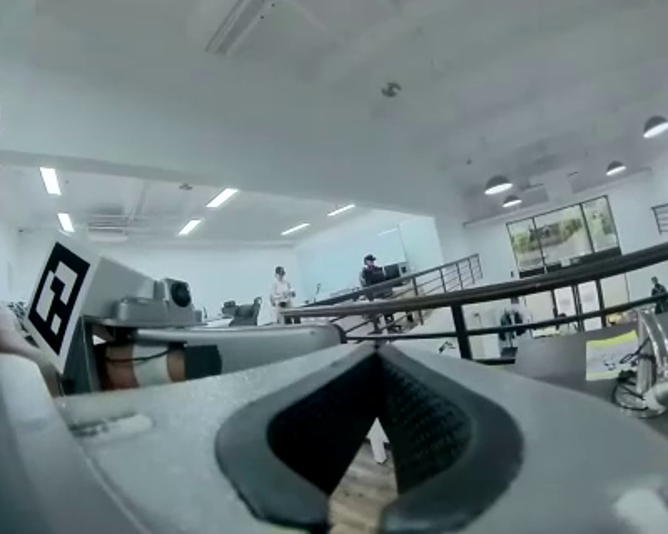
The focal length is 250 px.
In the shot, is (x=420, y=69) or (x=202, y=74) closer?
(x=202, y=74)

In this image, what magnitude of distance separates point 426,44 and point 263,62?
1860 mm

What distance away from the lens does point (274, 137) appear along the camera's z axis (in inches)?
90.98

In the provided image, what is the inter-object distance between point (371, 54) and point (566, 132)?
480.5 cm

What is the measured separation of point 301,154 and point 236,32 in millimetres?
1345

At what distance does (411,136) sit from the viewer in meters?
3.85

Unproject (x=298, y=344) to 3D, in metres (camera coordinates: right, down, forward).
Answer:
(-0.018, 0.039, 0.127)

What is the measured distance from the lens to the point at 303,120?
2.51 meters

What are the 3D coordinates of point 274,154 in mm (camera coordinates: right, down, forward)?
(-616, -1088, 2330)

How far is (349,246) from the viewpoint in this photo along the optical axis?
602.6cm

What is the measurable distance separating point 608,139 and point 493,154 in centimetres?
352.1

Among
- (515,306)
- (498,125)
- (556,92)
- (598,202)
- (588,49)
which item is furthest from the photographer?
(515,306)

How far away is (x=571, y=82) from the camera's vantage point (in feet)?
7.23

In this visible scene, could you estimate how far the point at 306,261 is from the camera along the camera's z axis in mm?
6757

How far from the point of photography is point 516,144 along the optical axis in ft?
13.14

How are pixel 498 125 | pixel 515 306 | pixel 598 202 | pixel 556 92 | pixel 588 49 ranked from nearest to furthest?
pixel 588 49 → pixel 556 92 → pixel 498 125 → pixel 598 202 → pixel 515 306

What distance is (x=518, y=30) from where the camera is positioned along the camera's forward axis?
161.6 centimetres

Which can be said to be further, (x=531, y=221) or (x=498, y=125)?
(x=531, y=221)

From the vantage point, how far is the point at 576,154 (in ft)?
13.31

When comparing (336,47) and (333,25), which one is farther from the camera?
(336,47)

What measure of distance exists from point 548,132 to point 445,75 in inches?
125.27

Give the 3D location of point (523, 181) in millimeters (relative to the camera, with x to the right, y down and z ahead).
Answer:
(4601, -1967, 4798)

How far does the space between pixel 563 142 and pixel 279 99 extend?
6.13 meters
